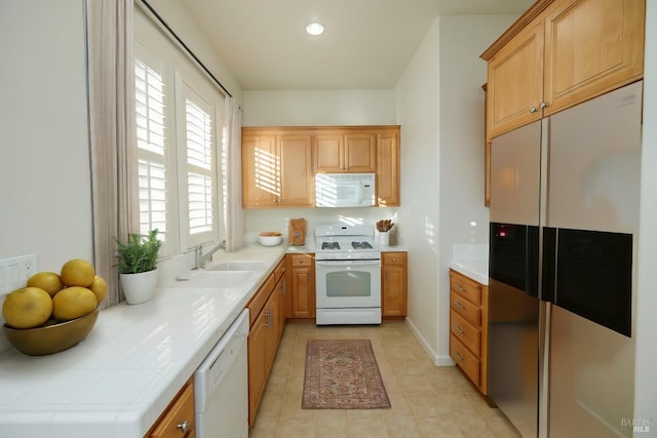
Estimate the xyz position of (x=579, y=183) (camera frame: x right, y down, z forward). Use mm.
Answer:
(1013, -145, 1185)

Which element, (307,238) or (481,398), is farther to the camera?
(307,238)

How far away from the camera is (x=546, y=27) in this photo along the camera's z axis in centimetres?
137

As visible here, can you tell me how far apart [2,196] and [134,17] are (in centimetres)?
126

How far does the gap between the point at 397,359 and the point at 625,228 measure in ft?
6.71

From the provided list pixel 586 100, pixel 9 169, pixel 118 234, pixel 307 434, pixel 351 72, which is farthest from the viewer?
pixel 351 72

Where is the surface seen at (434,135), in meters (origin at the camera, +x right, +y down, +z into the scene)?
(0.90, -0.70, 2.48)

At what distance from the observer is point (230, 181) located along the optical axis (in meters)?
3.08

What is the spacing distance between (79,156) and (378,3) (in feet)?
7.14

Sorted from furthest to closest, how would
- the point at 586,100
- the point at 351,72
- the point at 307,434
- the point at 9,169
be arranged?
the point at 351,72, the point at 307,434, the point at 586,100, the point at 9,169

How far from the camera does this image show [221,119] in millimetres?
3008

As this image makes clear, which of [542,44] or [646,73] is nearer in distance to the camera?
[646,73]

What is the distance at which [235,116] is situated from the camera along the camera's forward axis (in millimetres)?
3254

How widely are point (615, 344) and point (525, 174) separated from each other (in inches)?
31.9

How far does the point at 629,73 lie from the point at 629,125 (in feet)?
0.59

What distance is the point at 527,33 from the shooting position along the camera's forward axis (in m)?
1.50

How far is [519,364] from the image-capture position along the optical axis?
158 cm

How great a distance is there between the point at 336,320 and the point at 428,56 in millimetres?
2790

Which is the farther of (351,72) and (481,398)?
(351,72)

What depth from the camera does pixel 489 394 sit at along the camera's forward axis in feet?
6.19

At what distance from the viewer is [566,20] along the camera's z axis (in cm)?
127

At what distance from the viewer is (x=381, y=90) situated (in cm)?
382

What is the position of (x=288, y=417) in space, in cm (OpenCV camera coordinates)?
(-26, 129, 190)
